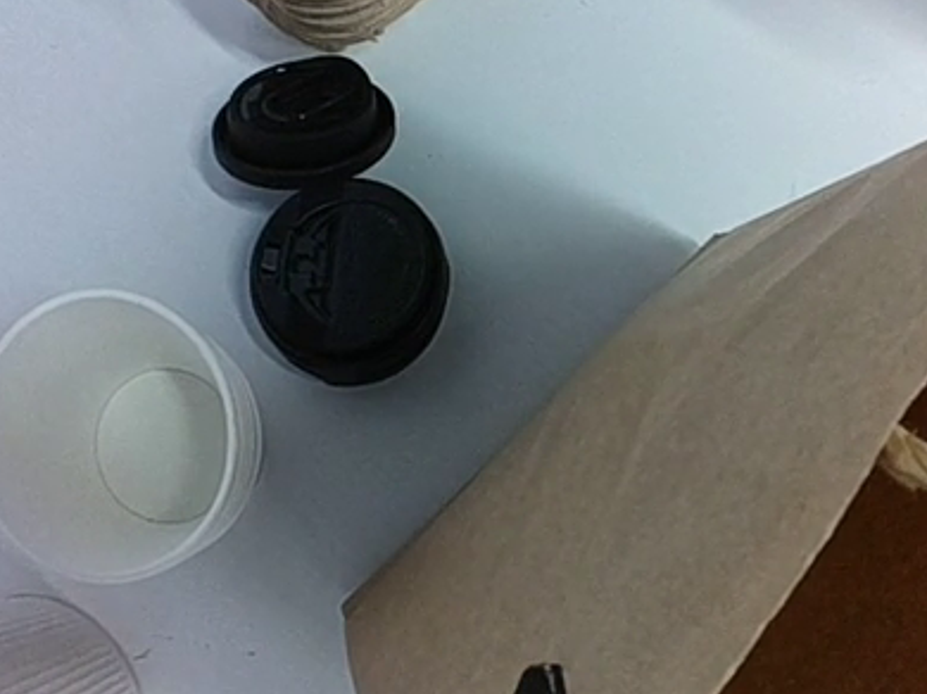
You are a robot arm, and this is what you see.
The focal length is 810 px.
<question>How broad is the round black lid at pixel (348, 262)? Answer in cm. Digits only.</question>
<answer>8.8</answer>
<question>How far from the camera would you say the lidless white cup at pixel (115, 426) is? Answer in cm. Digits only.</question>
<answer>28.6</answer>
